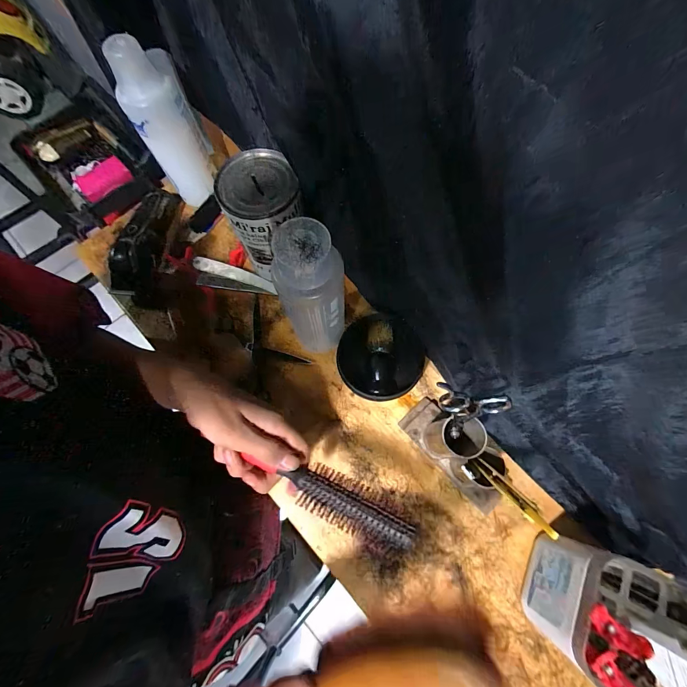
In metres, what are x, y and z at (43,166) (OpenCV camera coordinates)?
(-0.818, -0.482, 0.893)

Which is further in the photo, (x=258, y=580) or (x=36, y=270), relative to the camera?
(x=258, y=580)

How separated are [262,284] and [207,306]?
0.259ft

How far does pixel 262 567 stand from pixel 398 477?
0.682ft

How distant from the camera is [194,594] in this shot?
0.33m

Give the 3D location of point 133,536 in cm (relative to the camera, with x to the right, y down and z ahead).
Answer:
(-16.0, 14.7, 25.0)

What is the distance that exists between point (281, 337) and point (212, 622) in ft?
1.03

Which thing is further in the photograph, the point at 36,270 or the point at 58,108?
the point at 58,108

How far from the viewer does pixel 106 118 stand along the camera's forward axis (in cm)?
102.2

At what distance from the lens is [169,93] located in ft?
1.19

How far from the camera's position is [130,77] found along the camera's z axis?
334 millimetres

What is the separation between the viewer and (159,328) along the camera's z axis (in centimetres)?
43.1

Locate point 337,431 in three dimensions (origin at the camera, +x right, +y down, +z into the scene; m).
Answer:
(-0.006, 0.104, 0.387)

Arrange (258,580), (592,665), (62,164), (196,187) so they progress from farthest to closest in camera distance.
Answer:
(62,164), (196,187), (258,580), (592,665)

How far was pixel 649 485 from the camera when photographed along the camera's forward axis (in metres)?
0.26

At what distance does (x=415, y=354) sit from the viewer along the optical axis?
37.9 cm

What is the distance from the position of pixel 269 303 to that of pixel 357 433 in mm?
201

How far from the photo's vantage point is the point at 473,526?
1.158ft

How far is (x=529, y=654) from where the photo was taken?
0.32 meters

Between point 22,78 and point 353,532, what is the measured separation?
57.07 inches

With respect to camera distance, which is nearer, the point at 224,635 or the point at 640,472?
the point at 640,472

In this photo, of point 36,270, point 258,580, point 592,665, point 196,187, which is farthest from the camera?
point 196,187

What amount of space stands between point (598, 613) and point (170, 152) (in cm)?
61.3
